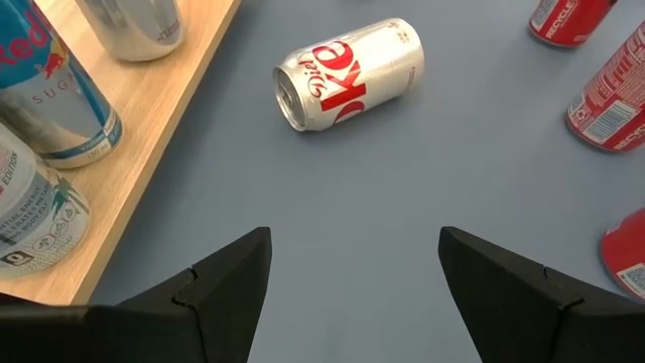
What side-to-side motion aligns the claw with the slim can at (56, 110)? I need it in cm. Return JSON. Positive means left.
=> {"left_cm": 14.6}
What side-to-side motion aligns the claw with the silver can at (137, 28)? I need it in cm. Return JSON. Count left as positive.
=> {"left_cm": 14.2}
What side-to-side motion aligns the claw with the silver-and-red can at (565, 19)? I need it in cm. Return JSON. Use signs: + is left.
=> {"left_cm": -24.0}
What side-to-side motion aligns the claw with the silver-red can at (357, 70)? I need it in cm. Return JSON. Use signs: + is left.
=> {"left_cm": -1.3}
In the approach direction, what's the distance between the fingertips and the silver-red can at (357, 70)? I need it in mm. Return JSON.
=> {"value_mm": 159}
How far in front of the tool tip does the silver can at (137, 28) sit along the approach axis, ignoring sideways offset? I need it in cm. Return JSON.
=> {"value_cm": 15.2}
